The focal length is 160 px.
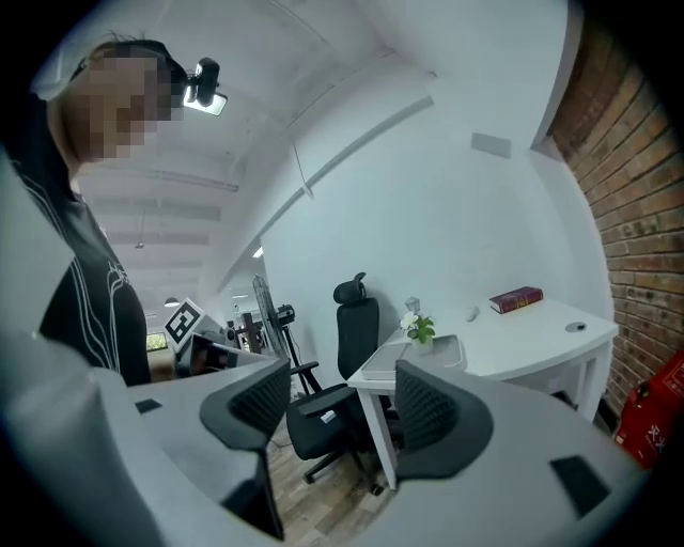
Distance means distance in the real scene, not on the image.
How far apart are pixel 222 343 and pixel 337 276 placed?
1044 mm

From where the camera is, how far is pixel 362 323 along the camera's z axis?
2.815ft

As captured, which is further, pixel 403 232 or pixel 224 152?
pixel 224 152

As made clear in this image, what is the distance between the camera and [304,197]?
1391mm

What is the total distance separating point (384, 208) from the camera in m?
0.977

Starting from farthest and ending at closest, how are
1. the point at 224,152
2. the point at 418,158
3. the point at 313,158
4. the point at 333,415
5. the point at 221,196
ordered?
1. the point at 221,196
2. the point at 224,152
3. the point at 313,158
4. the point at 418,158
5. the point at 333,415

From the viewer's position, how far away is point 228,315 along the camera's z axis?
2.770 meters

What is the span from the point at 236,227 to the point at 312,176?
166.7cm

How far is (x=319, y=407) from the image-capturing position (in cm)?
49.0

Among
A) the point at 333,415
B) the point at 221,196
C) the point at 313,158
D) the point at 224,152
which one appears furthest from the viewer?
the point at 221,196

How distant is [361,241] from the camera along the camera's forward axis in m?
1.085

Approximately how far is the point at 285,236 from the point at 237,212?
1.361 meters

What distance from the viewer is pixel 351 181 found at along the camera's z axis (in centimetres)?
110.1

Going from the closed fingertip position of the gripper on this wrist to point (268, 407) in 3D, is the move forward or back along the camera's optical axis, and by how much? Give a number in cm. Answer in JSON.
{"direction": "back", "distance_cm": 2.7}

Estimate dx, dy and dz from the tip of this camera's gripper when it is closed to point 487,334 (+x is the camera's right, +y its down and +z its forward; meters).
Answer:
(0.506, 0.146, 0.316)

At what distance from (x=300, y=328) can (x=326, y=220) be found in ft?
3.374

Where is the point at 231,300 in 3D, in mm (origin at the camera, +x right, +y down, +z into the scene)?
(-2104, 455, 2698)

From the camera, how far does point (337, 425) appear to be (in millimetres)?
619

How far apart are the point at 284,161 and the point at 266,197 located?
1.495ft

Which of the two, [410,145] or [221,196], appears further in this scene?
[221,196]

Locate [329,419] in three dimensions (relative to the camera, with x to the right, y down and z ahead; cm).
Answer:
(-6.4, 73.1, 66.5)

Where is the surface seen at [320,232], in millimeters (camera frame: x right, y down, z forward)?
(-183, -369, 1300)

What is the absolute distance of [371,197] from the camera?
1.022 metres

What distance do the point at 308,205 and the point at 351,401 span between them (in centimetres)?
144.0

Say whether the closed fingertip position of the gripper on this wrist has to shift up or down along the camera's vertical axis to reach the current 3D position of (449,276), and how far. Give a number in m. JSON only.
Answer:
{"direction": "up", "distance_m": 0.057}

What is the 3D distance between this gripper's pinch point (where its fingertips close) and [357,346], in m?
0.844

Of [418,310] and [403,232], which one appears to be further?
[403,232]
